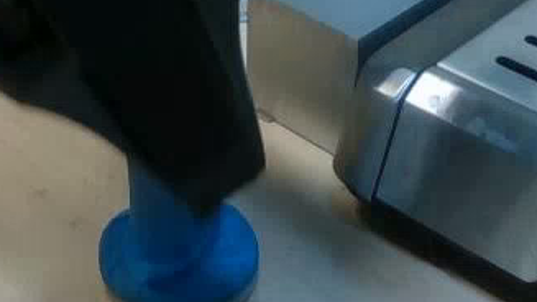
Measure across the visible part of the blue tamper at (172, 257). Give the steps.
True span ≈ 5.0 cm
Edge pixels: (106, 229), (250, 292)
Span in the image = sqrt((250 - 106)^2 + (292 - 229)^2) = 157 px
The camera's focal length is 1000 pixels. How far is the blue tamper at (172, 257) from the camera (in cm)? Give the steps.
Distance = focal length * true span / span in the image = 1000 * 5.0 / 157 = 31.8 cm
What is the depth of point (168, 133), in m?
0.21
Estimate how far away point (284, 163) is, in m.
0.36
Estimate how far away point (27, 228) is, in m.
0.34
